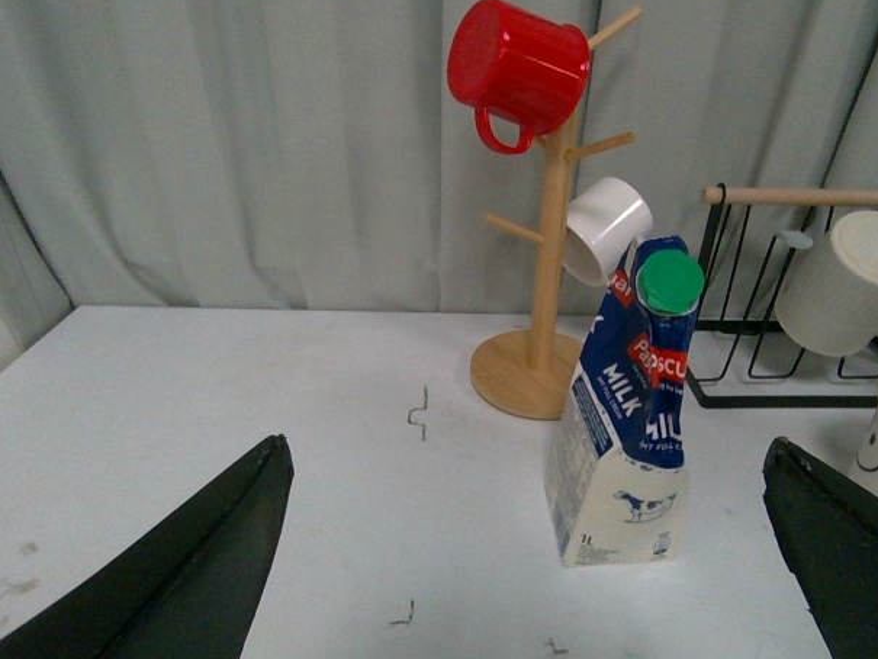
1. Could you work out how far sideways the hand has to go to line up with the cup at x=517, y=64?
About 24 mm to the right, I think.
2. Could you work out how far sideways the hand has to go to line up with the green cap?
About 91 mm to the right, I think.
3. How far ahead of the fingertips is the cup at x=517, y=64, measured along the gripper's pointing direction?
310 mm from the fingertips.
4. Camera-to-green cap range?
I'd say 281 mm.
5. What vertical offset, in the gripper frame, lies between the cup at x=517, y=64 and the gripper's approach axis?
A correction of 28 mm up.
